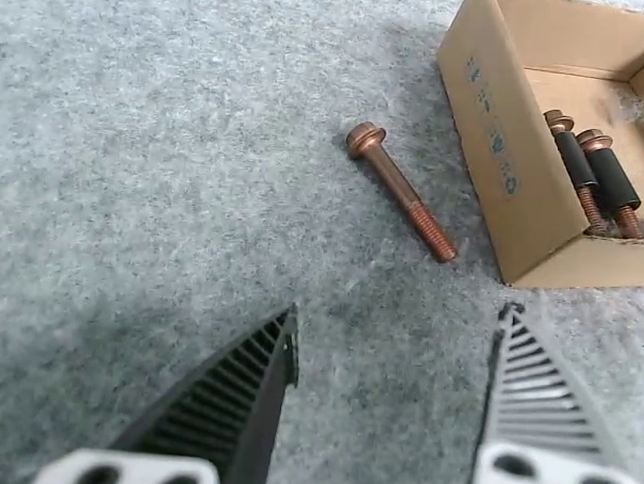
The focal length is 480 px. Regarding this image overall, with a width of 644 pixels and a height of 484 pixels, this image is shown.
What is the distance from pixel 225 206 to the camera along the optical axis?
21.2cm

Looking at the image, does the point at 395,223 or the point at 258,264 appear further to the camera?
the point at 395,223

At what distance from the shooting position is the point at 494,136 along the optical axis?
23.6 centimetres

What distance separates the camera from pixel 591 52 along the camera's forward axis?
11.93 inches

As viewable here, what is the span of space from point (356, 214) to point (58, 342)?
131mm

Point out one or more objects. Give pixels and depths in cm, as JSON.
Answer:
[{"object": "bare copper bolt", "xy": [401, 192], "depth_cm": 22.9}, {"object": "cardboard box", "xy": [497, 148], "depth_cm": 23.2}]

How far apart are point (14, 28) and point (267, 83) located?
129 mm

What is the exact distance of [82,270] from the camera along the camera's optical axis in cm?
18.2

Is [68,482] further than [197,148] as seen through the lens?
No

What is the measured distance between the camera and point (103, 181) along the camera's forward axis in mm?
206

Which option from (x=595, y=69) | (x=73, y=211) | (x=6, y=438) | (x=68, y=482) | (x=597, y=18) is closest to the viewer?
(x=68, y=482)

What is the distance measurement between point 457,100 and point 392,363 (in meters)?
0.16

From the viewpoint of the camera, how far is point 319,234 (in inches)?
8.46

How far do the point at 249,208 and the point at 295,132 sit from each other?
5.5 cm

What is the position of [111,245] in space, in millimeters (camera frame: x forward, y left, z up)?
(190, 83, -1)

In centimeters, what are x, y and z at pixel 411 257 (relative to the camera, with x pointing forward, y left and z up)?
(21.9, -4.1, -0.7)

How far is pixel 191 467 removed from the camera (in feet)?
0.24

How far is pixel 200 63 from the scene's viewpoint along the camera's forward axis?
10.18 inches
